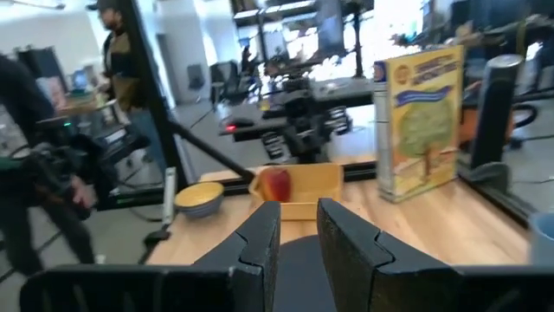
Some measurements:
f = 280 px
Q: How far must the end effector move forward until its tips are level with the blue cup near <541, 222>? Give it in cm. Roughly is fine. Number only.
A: 23
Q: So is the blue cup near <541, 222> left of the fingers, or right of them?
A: right
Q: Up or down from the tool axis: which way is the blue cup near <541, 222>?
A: down
